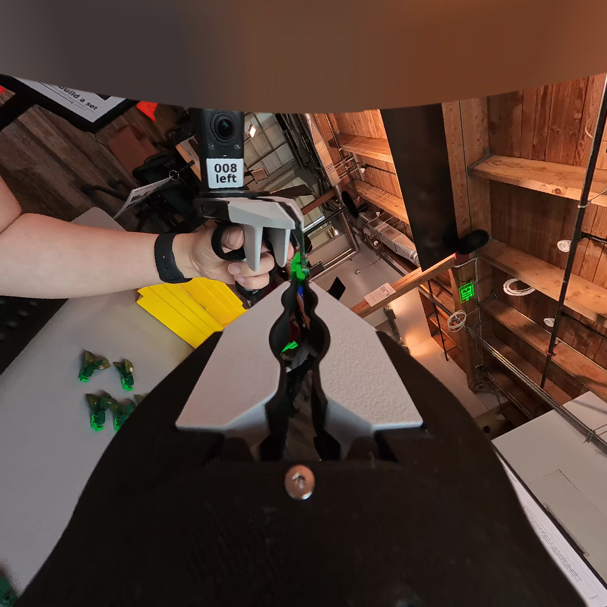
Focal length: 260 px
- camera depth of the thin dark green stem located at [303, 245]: 16.7 centimeters
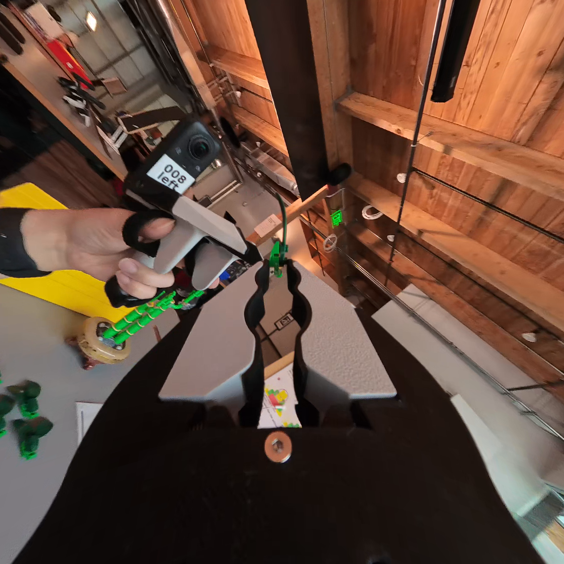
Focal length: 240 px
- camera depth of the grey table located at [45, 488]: 28.5 centimeters
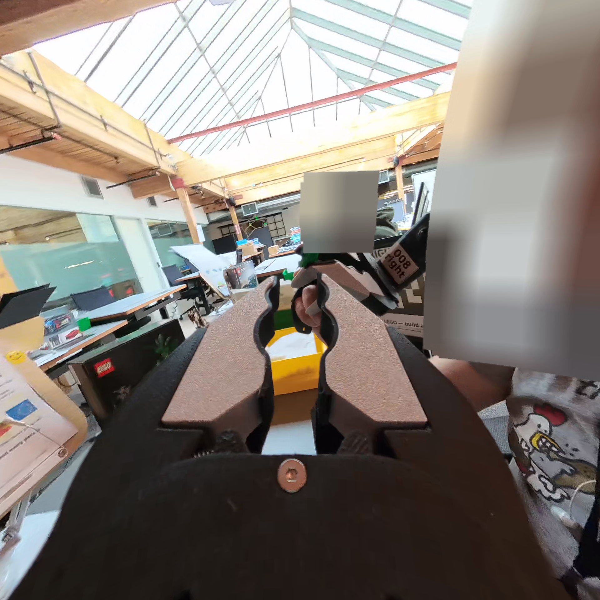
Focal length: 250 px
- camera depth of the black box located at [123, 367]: 46.9 centimeters
